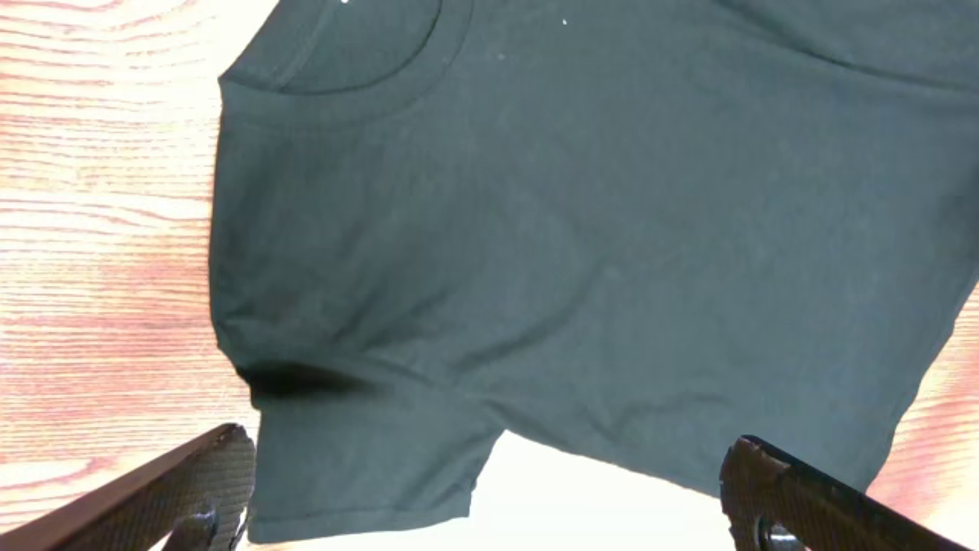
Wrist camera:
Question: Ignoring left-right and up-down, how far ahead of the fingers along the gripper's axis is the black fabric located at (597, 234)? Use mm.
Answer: 263 mm.

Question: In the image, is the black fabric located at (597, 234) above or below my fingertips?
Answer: Above.

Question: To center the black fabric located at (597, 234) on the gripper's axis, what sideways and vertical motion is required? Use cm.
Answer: 7.5 cm to the right and 5.8 cm down.

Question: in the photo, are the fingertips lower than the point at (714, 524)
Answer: No.

